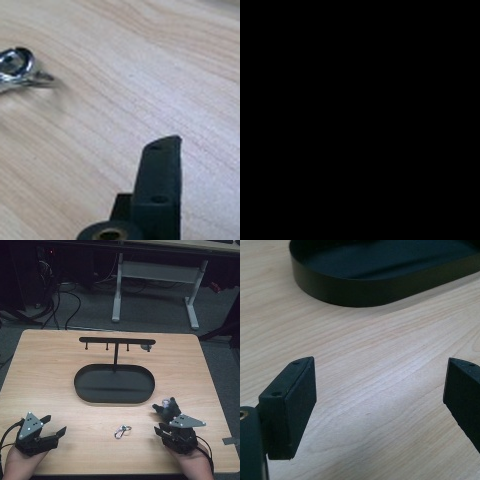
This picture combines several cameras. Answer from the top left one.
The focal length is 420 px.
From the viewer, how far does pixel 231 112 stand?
0.16m

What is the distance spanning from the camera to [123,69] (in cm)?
17.9

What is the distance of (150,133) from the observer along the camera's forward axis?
15.8cm

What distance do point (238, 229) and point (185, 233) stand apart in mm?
18

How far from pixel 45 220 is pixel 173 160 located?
0.07 m

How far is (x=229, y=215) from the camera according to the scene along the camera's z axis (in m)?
0.13

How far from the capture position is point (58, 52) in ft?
0.63

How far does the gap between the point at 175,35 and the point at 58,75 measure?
0.05m

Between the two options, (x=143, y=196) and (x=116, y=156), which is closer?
(x=143, y=196)

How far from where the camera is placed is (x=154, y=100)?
0.17 metres

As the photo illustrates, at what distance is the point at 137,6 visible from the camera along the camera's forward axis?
201 mm

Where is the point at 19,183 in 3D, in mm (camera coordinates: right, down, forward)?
(-35, 23, 156)

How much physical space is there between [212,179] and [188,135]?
2.0 centimetres

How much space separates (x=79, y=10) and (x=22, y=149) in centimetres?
7.7

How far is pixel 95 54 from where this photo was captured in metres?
0.19

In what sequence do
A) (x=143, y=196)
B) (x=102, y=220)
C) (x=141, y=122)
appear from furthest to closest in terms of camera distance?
(x=141, y=122)
(x=102, y=220)
(x=143, y=196)

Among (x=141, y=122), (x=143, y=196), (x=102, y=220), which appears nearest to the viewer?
(x=143, y=196)

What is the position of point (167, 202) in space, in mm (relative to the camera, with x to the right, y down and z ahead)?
(9, 15, 73)

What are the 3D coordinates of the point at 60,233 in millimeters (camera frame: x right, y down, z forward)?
(-20, 38, 141)

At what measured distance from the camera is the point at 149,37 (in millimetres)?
188

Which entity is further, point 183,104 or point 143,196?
point 183,104

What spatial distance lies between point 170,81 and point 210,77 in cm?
1.6
